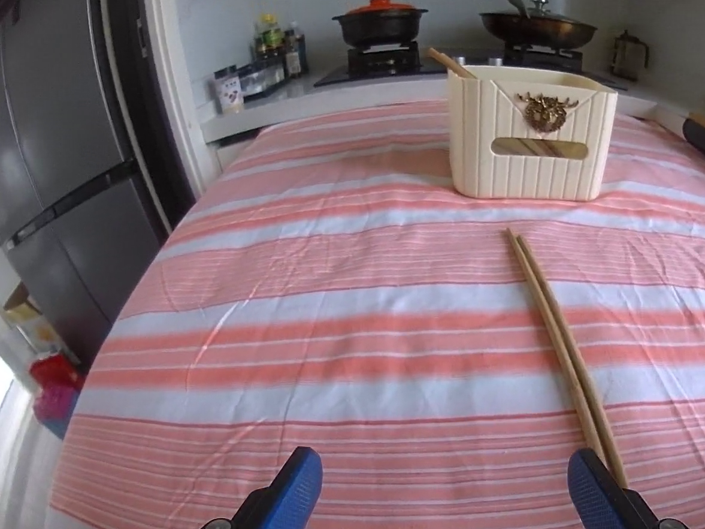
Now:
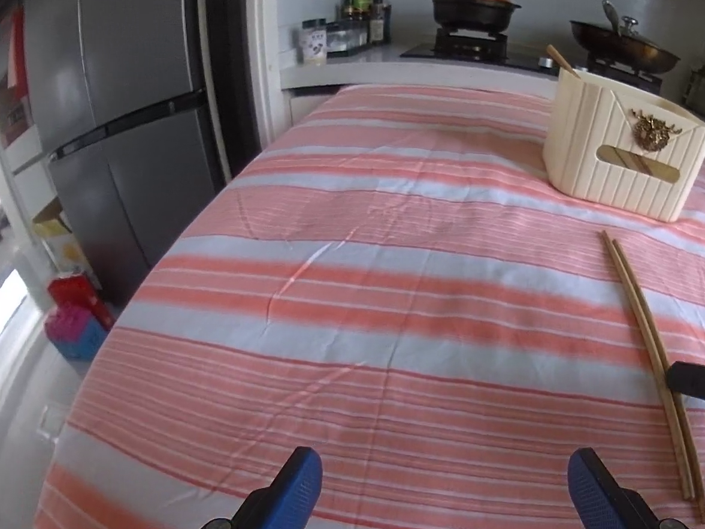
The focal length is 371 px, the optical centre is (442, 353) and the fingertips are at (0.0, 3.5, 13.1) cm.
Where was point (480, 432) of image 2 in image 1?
[369, 471]
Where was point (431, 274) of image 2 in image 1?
[324, 317]
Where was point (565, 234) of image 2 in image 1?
[465, 242]
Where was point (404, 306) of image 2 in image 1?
[299, 355]
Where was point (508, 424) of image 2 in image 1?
[398, 459]
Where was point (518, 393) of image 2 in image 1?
[407, 426]
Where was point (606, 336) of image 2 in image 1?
[507, 345]
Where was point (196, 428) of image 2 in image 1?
[140, 497]
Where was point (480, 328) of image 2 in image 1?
[368, 364]
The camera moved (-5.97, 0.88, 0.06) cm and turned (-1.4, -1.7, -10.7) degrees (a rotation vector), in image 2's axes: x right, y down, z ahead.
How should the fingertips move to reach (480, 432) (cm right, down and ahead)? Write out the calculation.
In image 1: (369, 471)
Lens distortion: small
Corrected for the turn = (369, 471) rotated by (1.4, 1.7, 10.7) degrees = (361, 446)
Parallax in x = 361 - 480 = -119 px
Pixels from centre = 361 - 442 = -81 px
Depth = (focal length * move right - pixels from centre * move ahead) / parallax = (371 * (-5.97) - (-81) * 0.06) / (-119) = (-2214.87 - (-4.86)) / (-119) = -2210.01 / (-119) = 18.6 cm
Right of the camera = (x - centre x) * depth / focal length = (480 - 442) * 18.6 / 371 = 1.9 cm
Down from the camera = (y - centre y) * depth / focal length = (432 - 353) * 18.6 / 371 = 4.0 cm
From the fingertips = (right, down, depth) - fingertips = (1.9, 4.0, 18.6) - (0.0, 3.5, 13.1) = (1.9, 0.5, 5.5) cm
Between the fingers? no
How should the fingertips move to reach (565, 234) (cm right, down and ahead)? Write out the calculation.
In image 1: (465, 242)
Lens distortion: too large to triangulate
Depth by eye ≈ 29.4 cm
Right of the camera ≈ 10.5 cm
Down from the camera ≈ -10.2 cm
From the fingertips = (right, down, depth) - fingertips = (10.5, -10.2, 29.4) - (0.0, 3.5, 13.1) = (10.5, -13.7, 16.3) cm
Between the fingers? no
